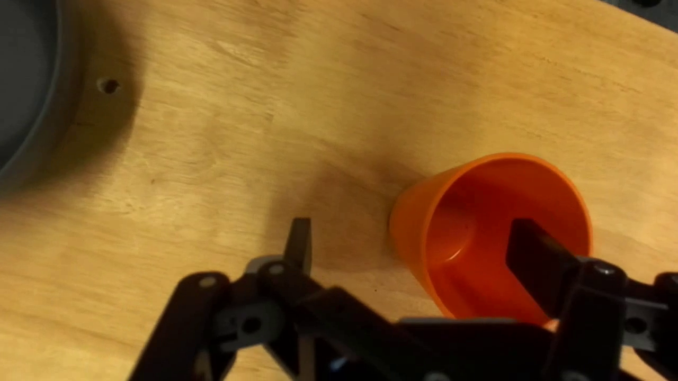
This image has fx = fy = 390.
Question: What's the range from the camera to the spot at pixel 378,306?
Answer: 25.0 centimeters

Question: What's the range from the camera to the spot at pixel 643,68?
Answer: 27.1 centimeters

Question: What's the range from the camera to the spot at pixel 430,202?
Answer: 16.7 centimeters

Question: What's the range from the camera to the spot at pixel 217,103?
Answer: 22.9 centimeters

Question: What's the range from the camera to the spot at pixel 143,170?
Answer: 22.4 centimeters

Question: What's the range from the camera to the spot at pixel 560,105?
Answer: 26.3 centimeters

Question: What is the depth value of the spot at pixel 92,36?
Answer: 21.7 centimeters

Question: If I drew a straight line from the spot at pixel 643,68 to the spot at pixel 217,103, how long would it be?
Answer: 28.8 centimeters

